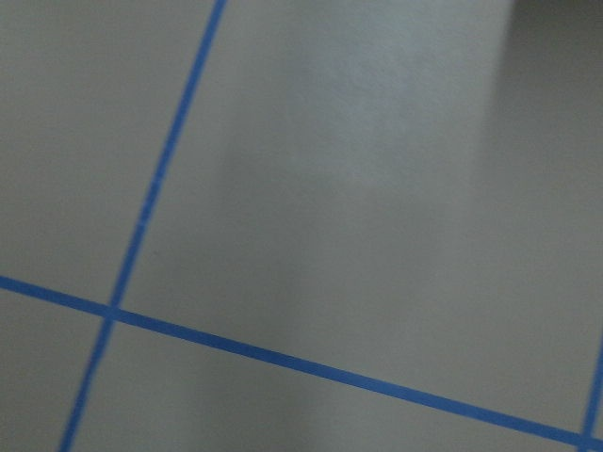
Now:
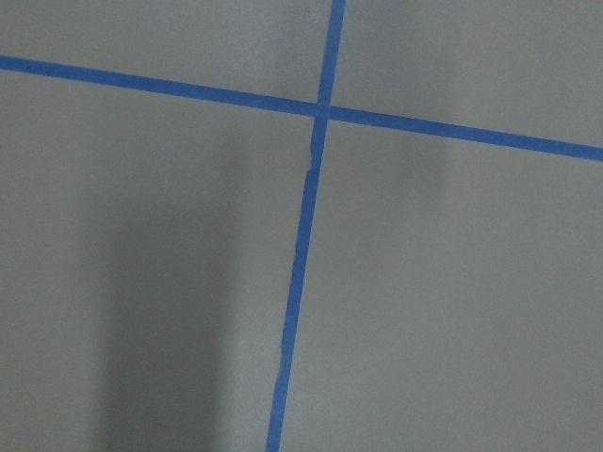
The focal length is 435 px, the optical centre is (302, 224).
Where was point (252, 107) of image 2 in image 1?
[528, 433]
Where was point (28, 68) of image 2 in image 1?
[331, 377]
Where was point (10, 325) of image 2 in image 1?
out of view
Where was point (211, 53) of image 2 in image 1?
[494, 379]
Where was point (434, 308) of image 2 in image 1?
out of view
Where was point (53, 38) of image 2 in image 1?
[355, 351]
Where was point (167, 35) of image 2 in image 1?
[456, 359]
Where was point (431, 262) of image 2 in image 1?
out of view
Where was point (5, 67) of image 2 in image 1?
[311, 374]
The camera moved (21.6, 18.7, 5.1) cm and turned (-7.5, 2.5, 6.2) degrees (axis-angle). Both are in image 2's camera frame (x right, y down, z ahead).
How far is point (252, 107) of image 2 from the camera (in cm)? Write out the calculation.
In image 1: (528, 433)
Lens distortion: small
With the camera's turn undone = (528, 433) rotated by (7.5, -2.5, -6.2) degrees = (511, 341)
Parallax in x = 511 - 252 = 259 px
Pixels from centre = 511 - 302 = 209 px
Depth = (focal length * move right - pixels from centre * move ahead) / parallax = (435 * 21.6 - 209 * 5.1) / 259 = (9396 - 1065.9) / 259 = 8330.1 / 259 = 32.2 cm
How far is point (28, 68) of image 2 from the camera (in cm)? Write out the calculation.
In image 1: (331, 377)
Lens distortion: small
With the camera's turn undone = (331, 377) rotated by (7.5, -2.5, -6.2) degrees = (324, 312)
Parallax in x = 324 - 28 = 296 px
Pixels from centre = 324 - 302 = 22 px
Depth = (focal length * move right - pixels from centre * move ahead) / parallax = (435 * 21.6 - 22 * 5.1) / 296 = (9396 - 112.2) / 296 = 9283.8 / 296 = 31.4 cm
